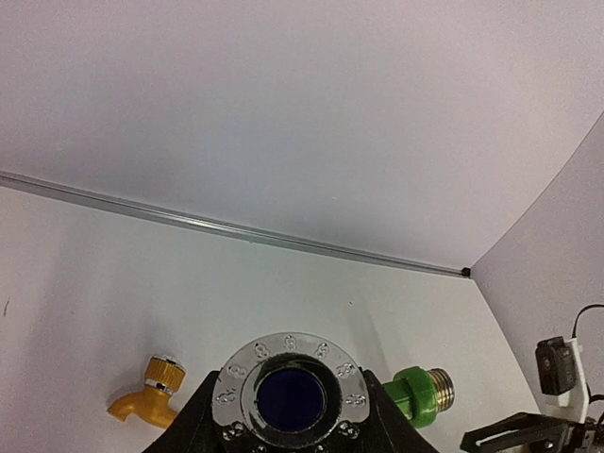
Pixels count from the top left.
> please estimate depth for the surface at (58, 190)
about 41.4 centimeters
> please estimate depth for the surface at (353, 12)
about 34.6 centimeters
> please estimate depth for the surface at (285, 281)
about 48.4 centimeters
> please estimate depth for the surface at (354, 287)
about 54.5 centimeters
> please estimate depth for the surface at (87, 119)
about 37.3 centimeters
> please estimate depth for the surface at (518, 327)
about 64.1 centimeters
